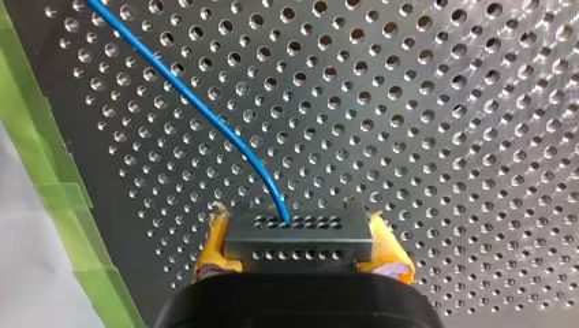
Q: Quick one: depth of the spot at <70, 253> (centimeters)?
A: The spot at <70, 253> appears at a camera distance of 37.3cm.
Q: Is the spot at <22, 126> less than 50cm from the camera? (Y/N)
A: Y.
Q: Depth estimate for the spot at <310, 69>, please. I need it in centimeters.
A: The camera sees the spot at <310, 69> at a depth of 27.0cm.
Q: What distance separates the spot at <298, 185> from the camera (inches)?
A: Seen from the camera, the spot at <298, 185> lies at a depth of 12.5in.
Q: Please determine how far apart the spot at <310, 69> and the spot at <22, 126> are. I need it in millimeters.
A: The spot at <310, 69> and the spot at <22, 126> are 221mm apart.
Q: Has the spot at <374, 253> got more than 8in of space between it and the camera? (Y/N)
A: N.
